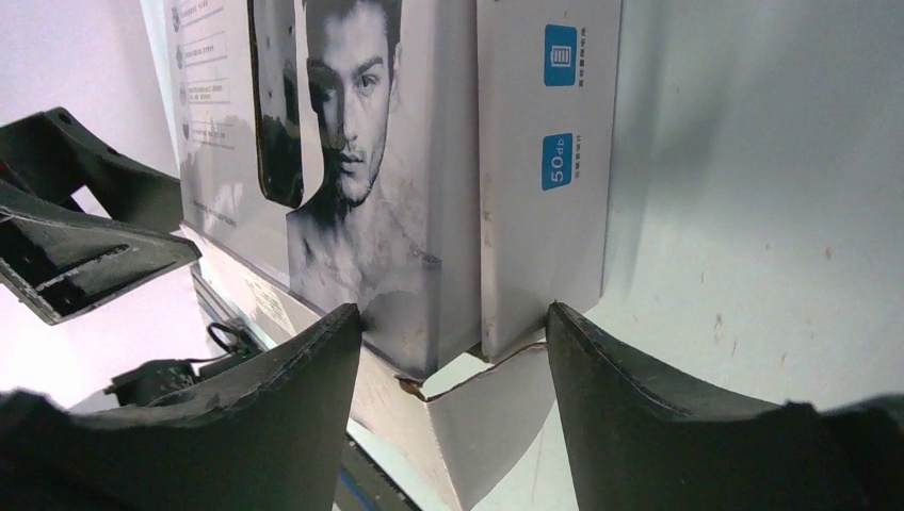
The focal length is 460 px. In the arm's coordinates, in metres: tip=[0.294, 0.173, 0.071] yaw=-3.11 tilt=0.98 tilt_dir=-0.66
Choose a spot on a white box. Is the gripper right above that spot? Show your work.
White box: at (547, 42)
Spot straight below the gripper: (454, 310)
Gap right in the picture ≈ 0.019 m
Gap up in the picture ≈ 0.079 m
Picture right, in the arm's axes = (cos(yaw), sin(yaw)) = (cos(-3.11), sin(-3.11)) = (-1.000, -0.032)
Picture up, in the arm's axes = (-sin(yaw), cos(yaw)) = (0.032, -1.000)
Move = gap right * picture right + gap up * picture up = 0.019 * (-1.000, -0.032) + 0.079 * (0.032, -1.000) = (-0.016, -0.080) m
Goal = tip + move = (0.294, 0.173) + (-0.016, -0.080) = (0.278, 0.093) m
Length of the move = sqrt((-0.016)^2 + (-0.080)^2) = 0.082 m
Lined up (within 0.02 m)? 0.082 >= 0.02, so no
